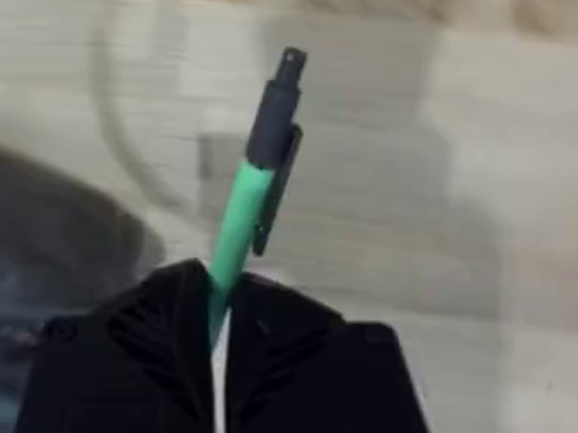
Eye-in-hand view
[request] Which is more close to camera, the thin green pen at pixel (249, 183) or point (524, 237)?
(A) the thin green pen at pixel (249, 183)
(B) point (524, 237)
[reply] (A) the thin green pen at pixel (249, 183)
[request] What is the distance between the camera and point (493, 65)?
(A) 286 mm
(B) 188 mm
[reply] (A) 286 mm
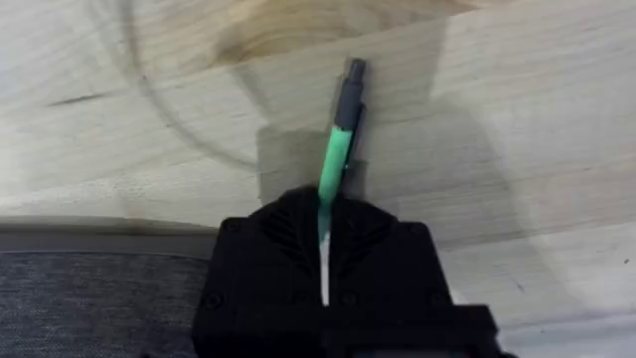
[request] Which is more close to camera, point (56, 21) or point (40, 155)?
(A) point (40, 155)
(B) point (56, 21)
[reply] (B) point (56, 21)
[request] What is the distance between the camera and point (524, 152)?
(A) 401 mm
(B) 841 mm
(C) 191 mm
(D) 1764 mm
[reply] (C) 191 mm
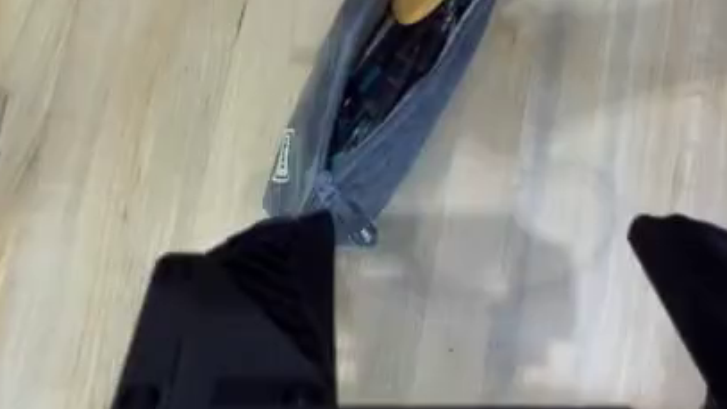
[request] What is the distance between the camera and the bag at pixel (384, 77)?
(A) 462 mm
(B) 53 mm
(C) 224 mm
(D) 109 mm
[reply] (A) 462 mm
